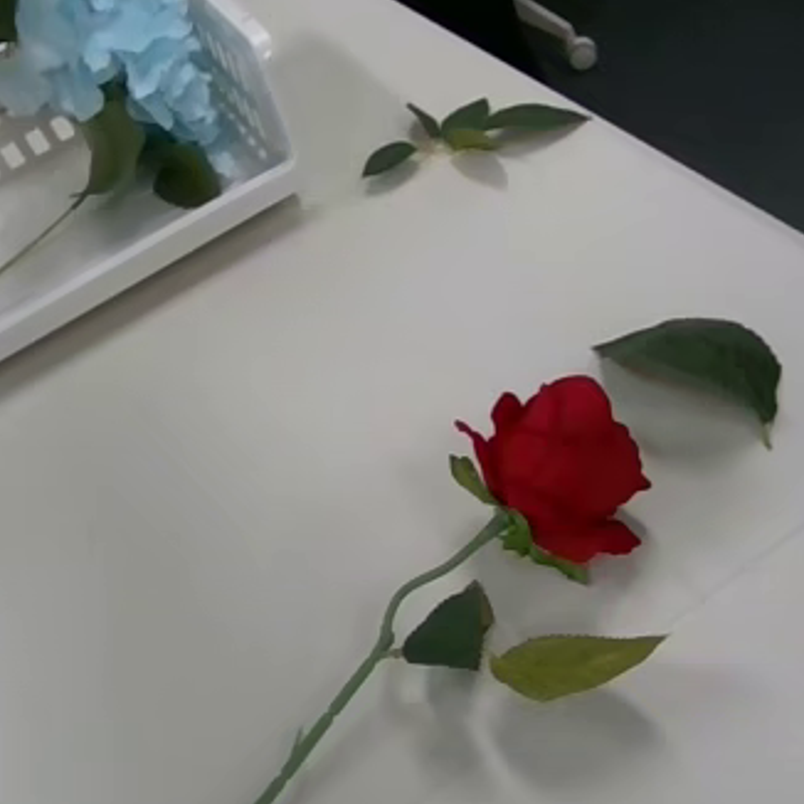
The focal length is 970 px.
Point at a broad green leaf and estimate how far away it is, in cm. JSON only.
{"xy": [538, 667], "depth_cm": 38.4}
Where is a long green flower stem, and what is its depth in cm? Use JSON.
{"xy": [304, 743], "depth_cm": 43.9}
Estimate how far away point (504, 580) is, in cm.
46.5
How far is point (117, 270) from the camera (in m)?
0.67
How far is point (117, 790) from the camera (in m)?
0.46
